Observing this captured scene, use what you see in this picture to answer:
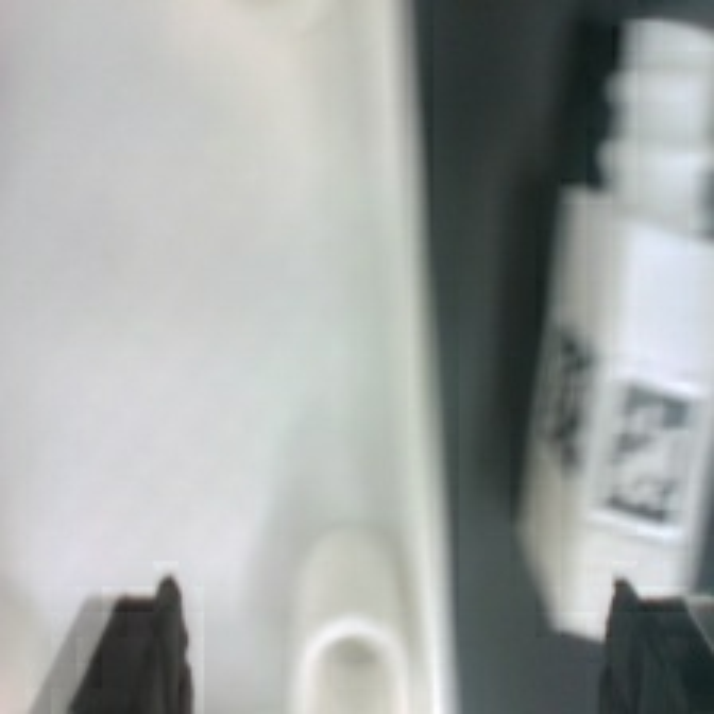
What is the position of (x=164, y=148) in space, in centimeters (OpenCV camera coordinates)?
(-5.4, -3.1, 13.8)

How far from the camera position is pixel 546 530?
0.146 metres

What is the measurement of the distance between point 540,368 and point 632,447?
3.3 cm

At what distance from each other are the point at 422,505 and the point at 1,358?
5.04 inches

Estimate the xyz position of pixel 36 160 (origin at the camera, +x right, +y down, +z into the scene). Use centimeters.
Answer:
(-8.9, -2.9, 13.8)

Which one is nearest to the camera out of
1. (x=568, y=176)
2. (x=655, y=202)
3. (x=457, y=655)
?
(x=655, y=202)

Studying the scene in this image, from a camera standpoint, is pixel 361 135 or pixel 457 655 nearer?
pixel 361 135

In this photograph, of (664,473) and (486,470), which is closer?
(664,473)

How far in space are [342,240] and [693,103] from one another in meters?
0.091

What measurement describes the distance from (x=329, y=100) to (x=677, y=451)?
0.332 feet

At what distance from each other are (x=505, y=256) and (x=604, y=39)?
0.133ft

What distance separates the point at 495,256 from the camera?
14.5 centimetres

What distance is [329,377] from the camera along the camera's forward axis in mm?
151

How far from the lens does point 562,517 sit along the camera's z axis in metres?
0.137

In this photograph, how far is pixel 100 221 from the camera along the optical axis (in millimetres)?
141

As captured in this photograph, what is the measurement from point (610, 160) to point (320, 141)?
3.00 inches

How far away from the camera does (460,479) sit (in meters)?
0.158

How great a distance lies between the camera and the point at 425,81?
0.446ft

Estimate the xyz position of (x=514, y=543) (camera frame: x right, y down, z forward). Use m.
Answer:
(0.049, 0.035, 0.163)

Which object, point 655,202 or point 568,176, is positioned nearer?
point 655,202

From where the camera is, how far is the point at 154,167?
13.8 centimetres

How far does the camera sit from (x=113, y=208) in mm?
140

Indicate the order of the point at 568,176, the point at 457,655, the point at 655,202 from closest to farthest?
the point at 655,202 → the point at 568,176 → the point at 457,655
